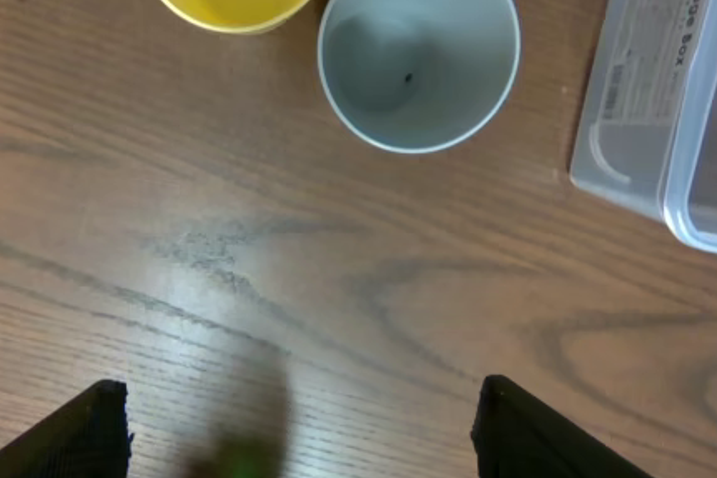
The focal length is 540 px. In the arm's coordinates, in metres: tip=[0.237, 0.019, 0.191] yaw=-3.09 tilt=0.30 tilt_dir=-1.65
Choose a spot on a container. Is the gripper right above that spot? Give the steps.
Container: at (697, 130)
Spot straight below the gripper: (273, 215)
Gap right in the image: about 0.156 m
Gap up in the image: about 0.049 m
Image right, in the arm's axes = (cos(yaw), sin(yaw)) = (cos(-3.09), sin(-3.09)) = (-0.999, -0.052)
Image up, in the arm's axes = (-sin(yaw), cos(yaw)) = (0.052, -0.999)
Move = gap right * image right + gap up * image up = 0.156 * (-0.999, -0.052) + 0.049 * (0.052, -0.999) = (-0.153, -0.057) m
Goal = tip + move = (0.237, 0.019) + (-0.153, -0.057) = (0.084, -0.038) m
Length of the move = sqrt((-0.153)^2 + (-0.057)^2) = 0.163 m
Lined up (within 0.02 m)? 0.163 >= 0.02, so no
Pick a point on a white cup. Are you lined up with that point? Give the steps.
White cup: at (421, 20)
Spot straight below the gripper: (273, 215)
Gap right in the image: about 0.072 m
Gap up in the image: about 0.100 m
Image right, in the arm's axes = (cos(yaw), sin(yaw)) = (cos(-3.09), sin(-3.09)) = (-0.999, -0.052)
Image up, in the arm's axes = (-sin(yaw), cos(yaw)) = (0.052, -0.999)
Move = gap right * image right + gap up * image up = 0.072 * (-0.999, -0.052) + 0.100 * (0.052, -0.999) = (-0.067, -0.104) m
Goal = tip + move = (0.237, 0.019) + (-0.067, -0.104) = (0.170, -0.085) m
Length of the move = sqrt((-0.067)^2 + (-0.104)^2) = 0.124 m
Lined up (within 0.02 m)? 0.124 >= 0.02, so no
